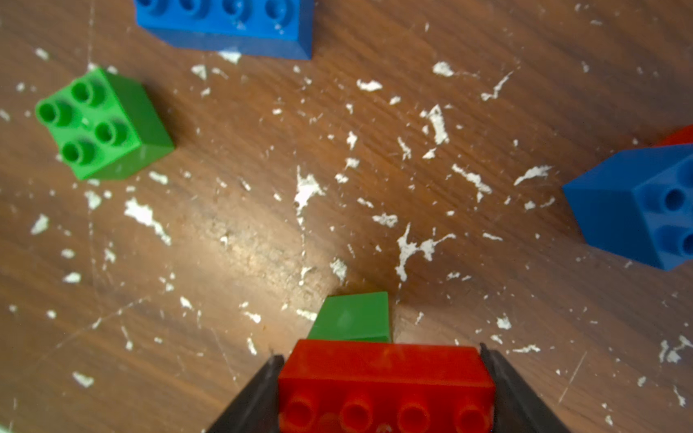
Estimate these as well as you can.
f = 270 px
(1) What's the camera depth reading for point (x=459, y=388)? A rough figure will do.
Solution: Approximately 72 mm.
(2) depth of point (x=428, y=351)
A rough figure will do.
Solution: Approximately 87 mm.
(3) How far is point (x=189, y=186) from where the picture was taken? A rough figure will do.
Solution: Approximately 141 mm.
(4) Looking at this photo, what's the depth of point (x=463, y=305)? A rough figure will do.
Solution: Approximately 132 mm.
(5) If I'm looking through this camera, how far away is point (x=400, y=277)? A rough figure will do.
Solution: Approximately 134 mm.
